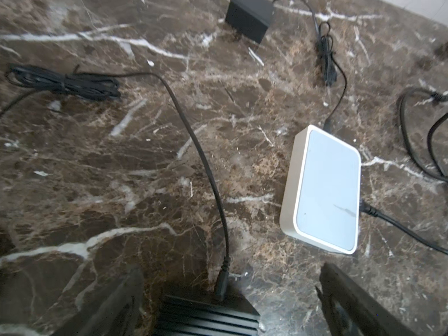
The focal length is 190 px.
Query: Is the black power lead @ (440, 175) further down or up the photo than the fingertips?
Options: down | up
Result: up
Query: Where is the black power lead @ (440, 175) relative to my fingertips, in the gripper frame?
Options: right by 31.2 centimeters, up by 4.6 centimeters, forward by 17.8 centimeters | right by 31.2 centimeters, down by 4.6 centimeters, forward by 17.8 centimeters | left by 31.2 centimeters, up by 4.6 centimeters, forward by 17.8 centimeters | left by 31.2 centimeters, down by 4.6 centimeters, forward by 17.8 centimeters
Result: right by 31.2 centimeters, down by 4.6 centimeters, forward by 17.8 centimeters
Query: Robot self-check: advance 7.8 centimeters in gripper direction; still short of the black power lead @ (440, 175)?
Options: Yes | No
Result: Yes
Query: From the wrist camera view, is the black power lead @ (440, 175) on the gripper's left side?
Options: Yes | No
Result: No
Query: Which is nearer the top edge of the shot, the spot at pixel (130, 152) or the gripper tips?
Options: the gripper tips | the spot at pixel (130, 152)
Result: the spot at pixel (130, 152)
